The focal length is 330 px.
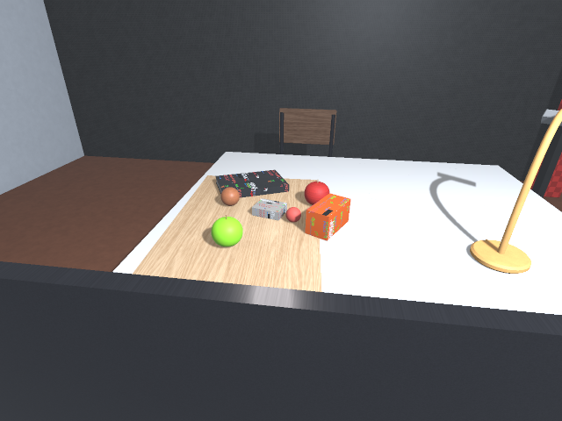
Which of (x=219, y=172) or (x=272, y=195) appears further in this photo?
(x=219, y=172)

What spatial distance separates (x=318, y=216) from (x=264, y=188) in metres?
0.30

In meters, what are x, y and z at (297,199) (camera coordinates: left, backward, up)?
(-0.052, -1.059, 0.035)

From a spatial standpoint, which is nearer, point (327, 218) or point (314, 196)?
point (327, 218)

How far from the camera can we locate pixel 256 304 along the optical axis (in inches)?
9.41

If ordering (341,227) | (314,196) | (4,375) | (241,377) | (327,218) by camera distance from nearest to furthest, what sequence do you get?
(241,377), (4,375), (327,218), (341,227), (314,196)

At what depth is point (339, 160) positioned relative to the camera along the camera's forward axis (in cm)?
141.1

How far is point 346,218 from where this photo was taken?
2.999 ft

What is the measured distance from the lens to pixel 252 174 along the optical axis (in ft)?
3.89

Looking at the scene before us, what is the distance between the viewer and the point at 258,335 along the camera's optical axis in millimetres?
253

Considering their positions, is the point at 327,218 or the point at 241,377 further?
the point at 327,218

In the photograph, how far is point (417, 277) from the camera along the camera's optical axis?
2.351 feet

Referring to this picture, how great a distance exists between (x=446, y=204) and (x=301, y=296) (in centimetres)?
94.2

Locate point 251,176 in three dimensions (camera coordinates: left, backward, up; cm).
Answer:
(10.3, -116.3, 11.8)

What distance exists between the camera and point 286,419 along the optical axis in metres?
0.29

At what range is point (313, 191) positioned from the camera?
98.0cm

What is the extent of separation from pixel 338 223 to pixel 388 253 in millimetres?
147

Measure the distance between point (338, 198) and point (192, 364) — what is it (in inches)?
26.88

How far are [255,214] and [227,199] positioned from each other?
9.6cm

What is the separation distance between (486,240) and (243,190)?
2.232ft

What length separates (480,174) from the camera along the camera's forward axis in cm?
128.9

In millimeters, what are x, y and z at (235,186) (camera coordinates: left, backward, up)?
(147, -1085, 79)

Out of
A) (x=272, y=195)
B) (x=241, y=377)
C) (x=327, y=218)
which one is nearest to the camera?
(x=241, y=377)
